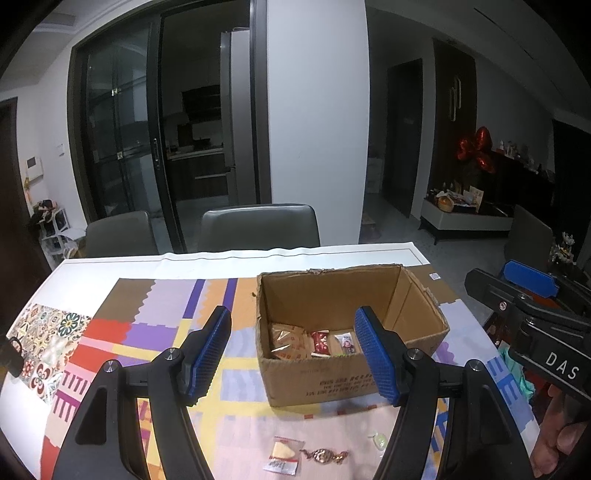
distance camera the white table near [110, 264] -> about 613 millimeters
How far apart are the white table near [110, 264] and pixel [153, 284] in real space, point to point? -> about 275 millimeters
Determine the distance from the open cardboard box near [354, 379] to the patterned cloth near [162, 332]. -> about 383 millimeters
